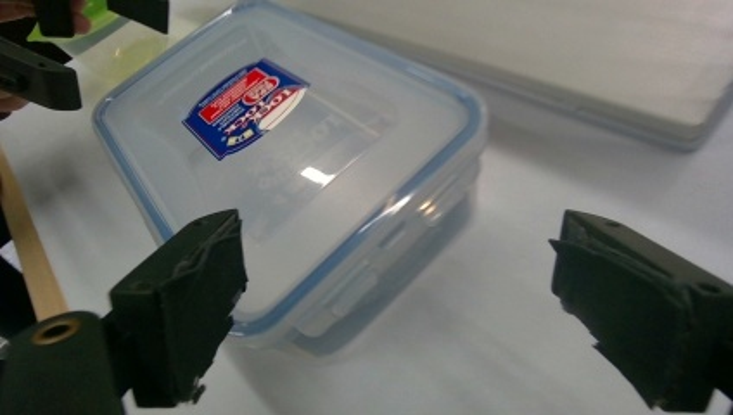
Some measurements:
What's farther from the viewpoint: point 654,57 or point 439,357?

point 654,57

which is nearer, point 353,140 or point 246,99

point 353,140

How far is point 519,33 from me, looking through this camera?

approx. 22.7 centimeters

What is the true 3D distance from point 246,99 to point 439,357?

approx. 14.2 centimeters

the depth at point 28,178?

approx. 31.4 centimeters

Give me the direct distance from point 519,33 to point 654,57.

approx. 7.1 centimeters

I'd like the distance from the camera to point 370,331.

approx. 17.2 centimeters

